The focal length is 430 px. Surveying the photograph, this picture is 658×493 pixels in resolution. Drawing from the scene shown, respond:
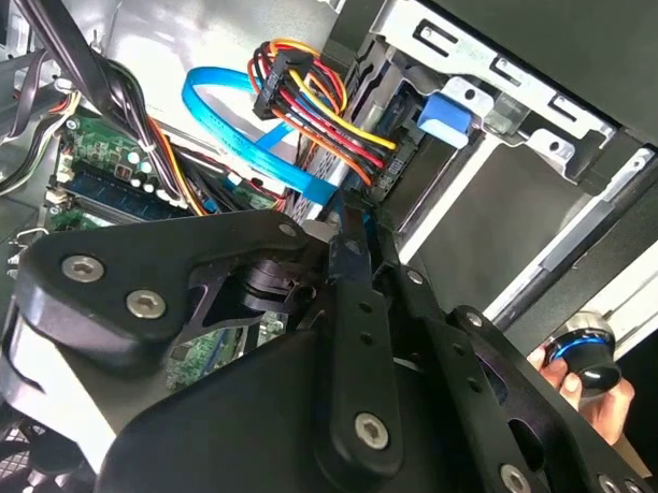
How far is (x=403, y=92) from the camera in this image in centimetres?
14.7

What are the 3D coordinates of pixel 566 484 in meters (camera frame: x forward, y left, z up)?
(0.082, -0.046, -0.046)

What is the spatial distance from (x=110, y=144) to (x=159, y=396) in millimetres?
269

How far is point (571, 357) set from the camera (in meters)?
0.383

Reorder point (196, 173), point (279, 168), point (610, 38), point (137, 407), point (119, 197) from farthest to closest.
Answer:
point (119, 197) > point (196, 173) > point (279, 168) > point (610, 38) > point (137, 407)

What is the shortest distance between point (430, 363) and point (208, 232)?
2.19 inches

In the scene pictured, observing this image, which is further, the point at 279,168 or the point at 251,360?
the point at 279,168

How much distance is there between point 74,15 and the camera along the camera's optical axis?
0.206 metres

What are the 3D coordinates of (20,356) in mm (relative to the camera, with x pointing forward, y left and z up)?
(68, 50, -18)

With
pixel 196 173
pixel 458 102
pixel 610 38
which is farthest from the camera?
pixel 196 173

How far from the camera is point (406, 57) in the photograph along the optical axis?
0.150 m

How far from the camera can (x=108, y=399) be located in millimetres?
62

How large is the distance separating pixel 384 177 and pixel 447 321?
0.059 meters

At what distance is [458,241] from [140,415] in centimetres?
22.5

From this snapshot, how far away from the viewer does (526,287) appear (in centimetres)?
16.5

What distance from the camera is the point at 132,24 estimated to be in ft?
0.861

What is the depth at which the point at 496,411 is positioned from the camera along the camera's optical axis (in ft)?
0.261

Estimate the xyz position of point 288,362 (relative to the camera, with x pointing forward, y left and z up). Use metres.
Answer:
(0.077, 0.007, -0.021)

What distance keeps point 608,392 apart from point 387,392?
42.4 centimetres

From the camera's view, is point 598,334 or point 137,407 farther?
point 598,334

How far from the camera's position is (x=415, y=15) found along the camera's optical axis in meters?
0.111

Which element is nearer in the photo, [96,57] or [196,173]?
[96,57]

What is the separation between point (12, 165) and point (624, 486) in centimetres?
37.3
